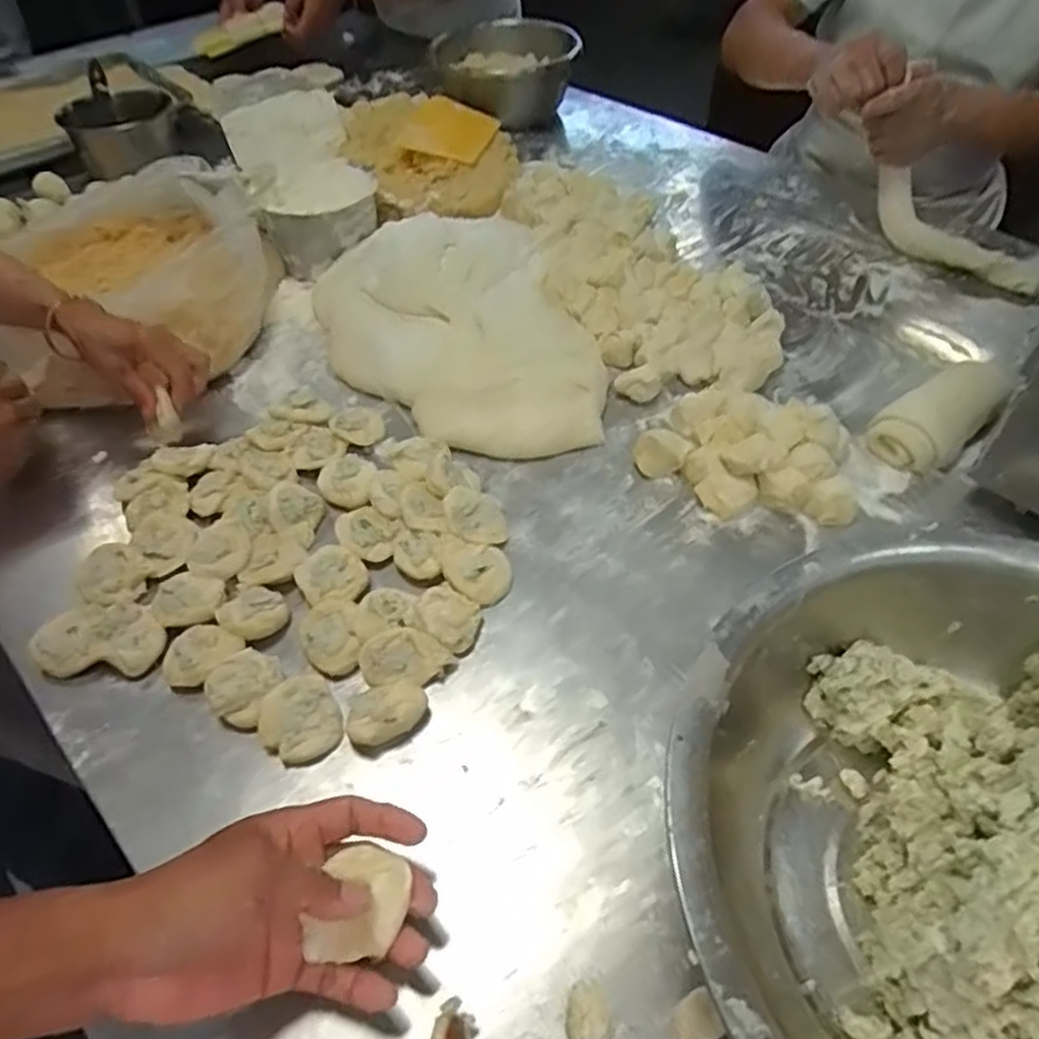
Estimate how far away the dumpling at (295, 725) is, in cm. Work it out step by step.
Edge pixels: (299, 674), (299, 766)
Real span ≈ 6.5 cm
Span in pixels = 766 - 674 = 92 px
Focal length ≈ 720 px
Distance = focal length × real span / span in pixels = 720 × 6.5 / 92 = 50.9 cm
